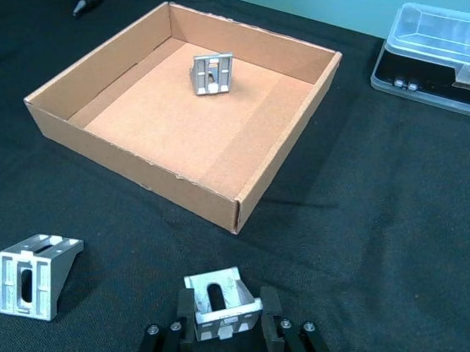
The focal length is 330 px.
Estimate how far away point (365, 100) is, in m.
0.328
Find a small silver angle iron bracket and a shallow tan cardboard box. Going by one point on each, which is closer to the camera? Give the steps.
Small silver angle iron bracket: at (35, 266), depth ≈ 19.5 cm
Shallow tan cardboard box: at (123, 107), depth ≈ 32.0 cm
Depths: 19.5 < 32.0
Closer to the camera: small silver angle iron bracket
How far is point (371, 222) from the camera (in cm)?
24.4
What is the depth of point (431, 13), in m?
0.332
